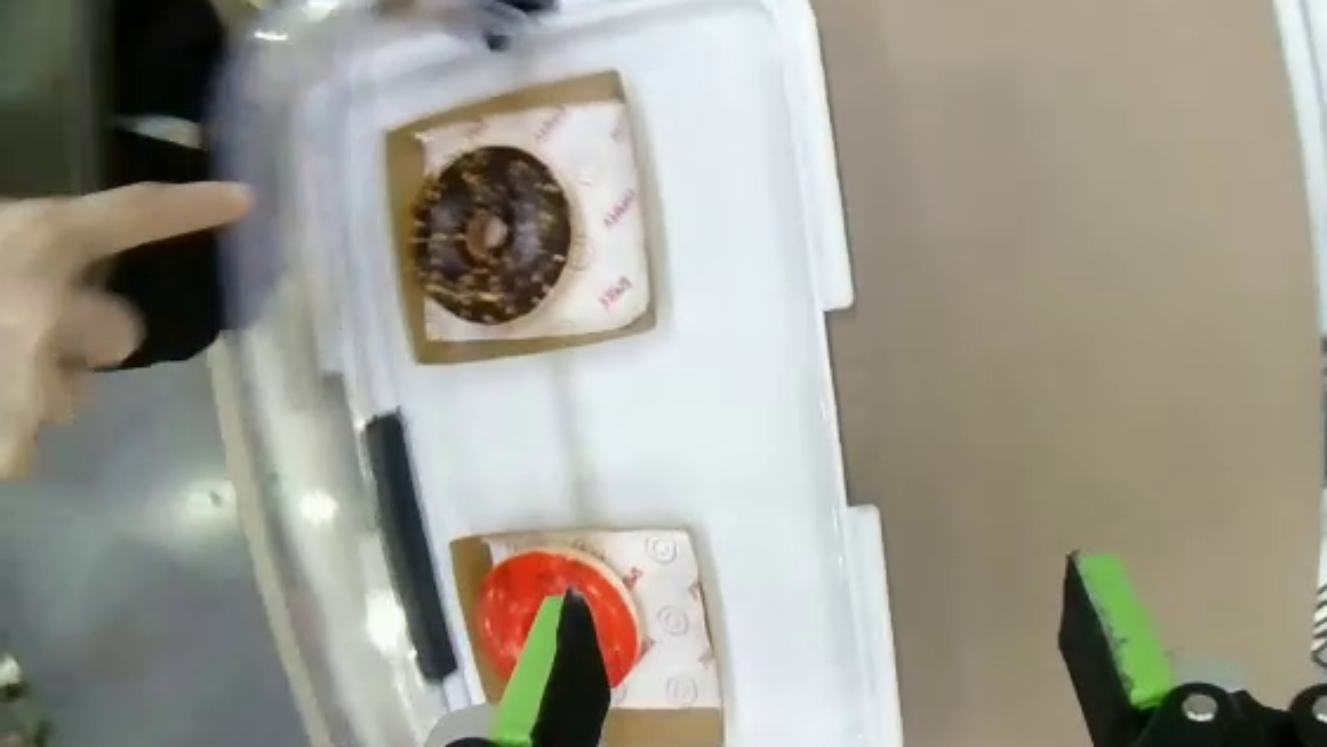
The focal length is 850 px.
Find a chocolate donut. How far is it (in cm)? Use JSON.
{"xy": [489, 236], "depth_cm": 42.1}
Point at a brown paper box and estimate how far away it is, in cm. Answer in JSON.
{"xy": [694, 729], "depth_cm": 44.3}
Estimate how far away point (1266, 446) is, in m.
0.39
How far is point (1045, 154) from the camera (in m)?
0.40
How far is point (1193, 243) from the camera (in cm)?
38.6
